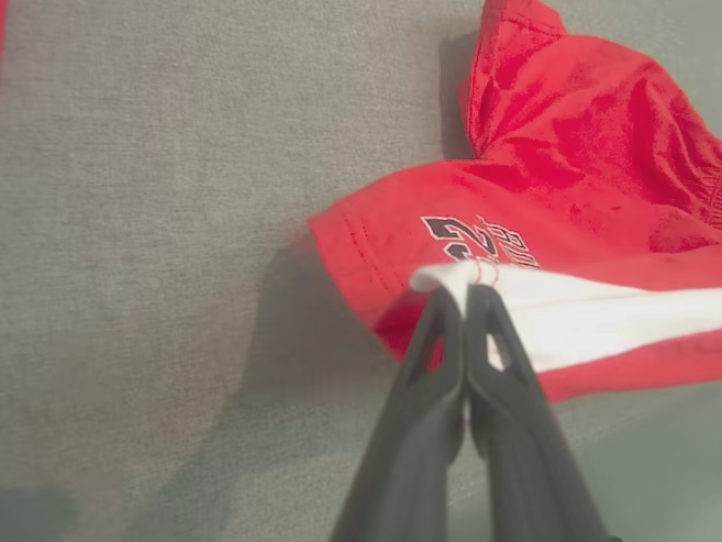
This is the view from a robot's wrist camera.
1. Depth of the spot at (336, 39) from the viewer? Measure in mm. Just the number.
277
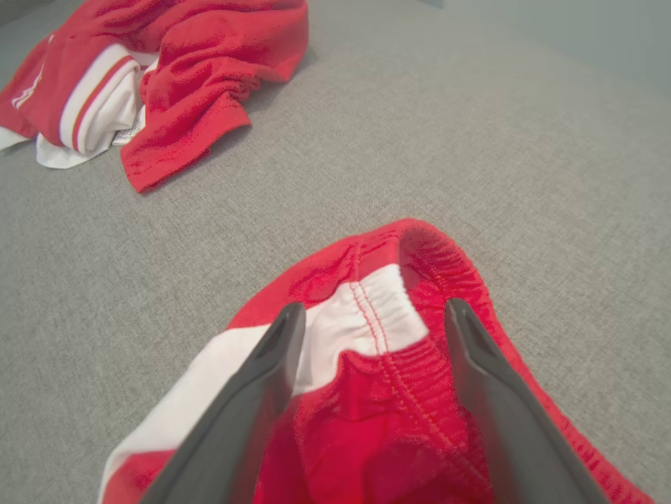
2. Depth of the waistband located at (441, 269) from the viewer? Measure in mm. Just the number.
118
